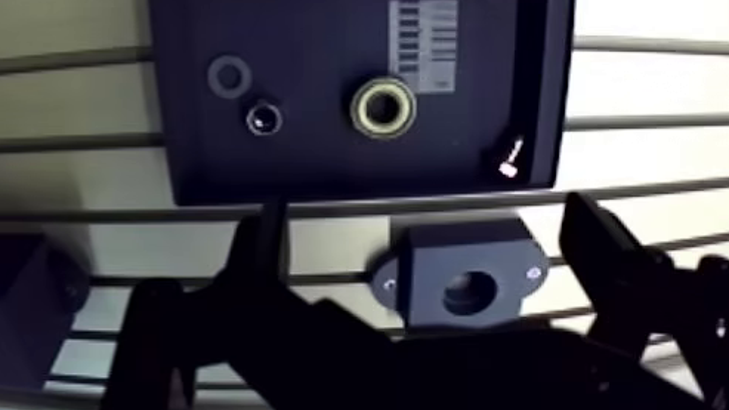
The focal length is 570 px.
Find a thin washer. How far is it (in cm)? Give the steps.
Position in the image: (229, 74)
Endpoints: (207, 77), (252, 77)
Apparent size = 252 - 207 = 45 px
Actual size ≈ 2.3 cm
Depth = focal length · actual size / apparent size = 570 · 2.3 / 45 = 29.1 cm
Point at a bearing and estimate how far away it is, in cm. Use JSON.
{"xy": [382, 104], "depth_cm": 29.8}
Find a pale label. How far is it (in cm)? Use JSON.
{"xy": [426, 40], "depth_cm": 29.0}
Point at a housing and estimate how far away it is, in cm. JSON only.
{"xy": [462, 279], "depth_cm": 35.9}
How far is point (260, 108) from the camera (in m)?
0.29
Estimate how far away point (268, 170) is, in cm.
31.5
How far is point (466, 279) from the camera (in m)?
0.36
